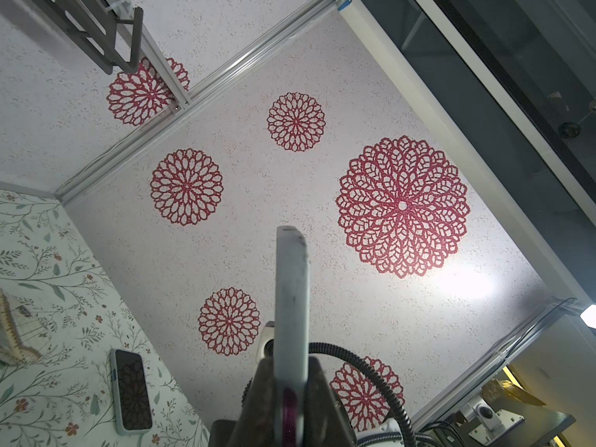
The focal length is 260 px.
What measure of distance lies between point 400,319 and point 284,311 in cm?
75.7

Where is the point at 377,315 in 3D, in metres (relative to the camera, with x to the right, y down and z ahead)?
(0.219, 0.241, 0.732)

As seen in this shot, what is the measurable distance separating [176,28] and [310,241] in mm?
556

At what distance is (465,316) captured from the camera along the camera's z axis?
2.439 feet

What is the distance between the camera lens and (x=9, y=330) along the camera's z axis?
0.340 metres

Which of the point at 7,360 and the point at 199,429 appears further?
the point at 199,429

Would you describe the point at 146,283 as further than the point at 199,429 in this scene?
Yes

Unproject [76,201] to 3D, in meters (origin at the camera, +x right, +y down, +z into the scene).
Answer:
(-0.615, -0.059, 0.711)

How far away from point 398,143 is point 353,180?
0.559 feet

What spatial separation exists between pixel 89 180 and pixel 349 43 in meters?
0.817

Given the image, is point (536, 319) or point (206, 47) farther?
point (536, 319)

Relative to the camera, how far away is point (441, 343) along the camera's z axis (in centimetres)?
73.6

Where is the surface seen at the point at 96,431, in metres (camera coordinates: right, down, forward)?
(-0.310, 0.299, 0.393)

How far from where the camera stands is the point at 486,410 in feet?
2.234

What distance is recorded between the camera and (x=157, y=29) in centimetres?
51.6

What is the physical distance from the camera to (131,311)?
0.695 m

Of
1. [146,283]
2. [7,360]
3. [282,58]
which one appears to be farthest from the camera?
[282,58]

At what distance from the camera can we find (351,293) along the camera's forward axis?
0.732m

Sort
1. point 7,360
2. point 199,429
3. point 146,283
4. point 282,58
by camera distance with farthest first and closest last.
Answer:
point 282,58 → point 146,283 → point 199,429 → point 7,360

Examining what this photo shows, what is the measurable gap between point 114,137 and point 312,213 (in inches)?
21.92

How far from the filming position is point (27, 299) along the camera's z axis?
0.422m

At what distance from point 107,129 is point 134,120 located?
66 mm

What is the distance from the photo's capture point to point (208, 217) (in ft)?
2.393
